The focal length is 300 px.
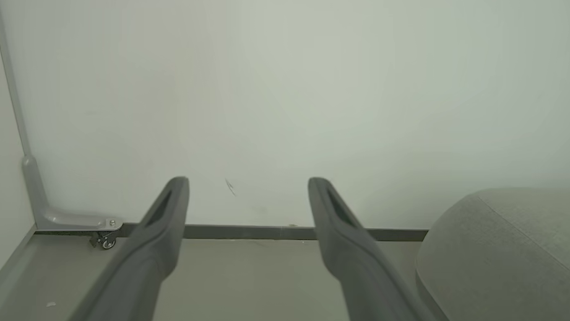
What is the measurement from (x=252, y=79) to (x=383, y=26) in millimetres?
304

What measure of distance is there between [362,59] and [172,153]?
49.5 cm

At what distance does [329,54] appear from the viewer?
0.682 m

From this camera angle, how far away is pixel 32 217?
0.642 metres

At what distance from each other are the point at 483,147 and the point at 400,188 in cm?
24.5

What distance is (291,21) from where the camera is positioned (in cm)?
63.7

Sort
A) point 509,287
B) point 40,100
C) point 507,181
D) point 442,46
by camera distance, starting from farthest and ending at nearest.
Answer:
point 507,181 > point 442,46 > point 40,100 > point 509,287

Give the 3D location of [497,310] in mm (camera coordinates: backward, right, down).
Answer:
(-507, 345, 245)

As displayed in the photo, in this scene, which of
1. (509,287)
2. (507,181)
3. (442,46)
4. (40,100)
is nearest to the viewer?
(509,287)

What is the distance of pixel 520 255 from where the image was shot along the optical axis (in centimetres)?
50.0

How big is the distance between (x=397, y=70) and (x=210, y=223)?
615mm

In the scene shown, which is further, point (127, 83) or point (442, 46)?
point (442, 46)

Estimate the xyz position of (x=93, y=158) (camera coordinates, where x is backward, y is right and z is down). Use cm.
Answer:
(-67.7, -45.6, -0.5)

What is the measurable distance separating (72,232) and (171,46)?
1.794 feet

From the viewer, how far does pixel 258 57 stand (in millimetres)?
657

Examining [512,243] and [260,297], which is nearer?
[512,243]

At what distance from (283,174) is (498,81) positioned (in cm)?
58.1

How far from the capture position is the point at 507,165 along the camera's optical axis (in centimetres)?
92.2

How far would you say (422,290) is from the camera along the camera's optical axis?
68.1 cm

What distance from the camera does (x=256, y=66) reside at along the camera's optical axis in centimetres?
66.5

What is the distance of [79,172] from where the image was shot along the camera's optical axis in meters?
0.684

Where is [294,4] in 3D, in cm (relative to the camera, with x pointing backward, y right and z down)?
(-62.4, 2.0, -32.0)

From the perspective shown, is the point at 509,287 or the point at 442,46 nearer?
the point at 509,287
